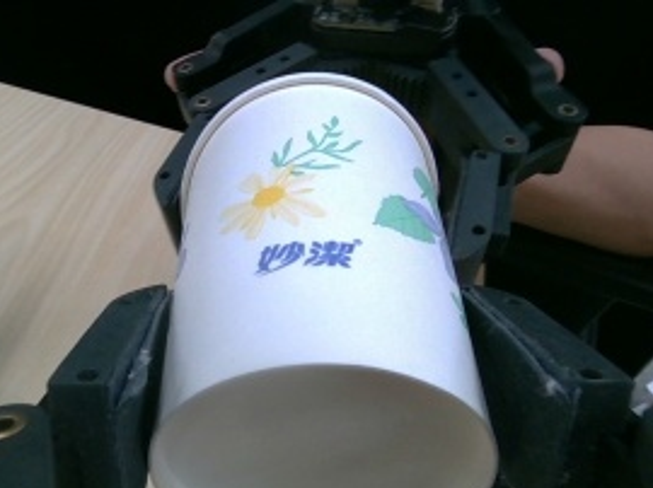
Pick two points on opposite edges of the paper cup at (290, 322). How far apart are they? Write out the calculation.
Actual span ≈ 4.9 cm
Edges: (167, 349), (457, 287)
Span in pixels = √((457 − 167)² + (349 − 287)²) = 297 px
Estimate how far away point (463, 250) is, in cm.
12.3
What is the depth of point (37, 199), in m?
0.347
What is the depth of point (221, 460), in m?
0.078
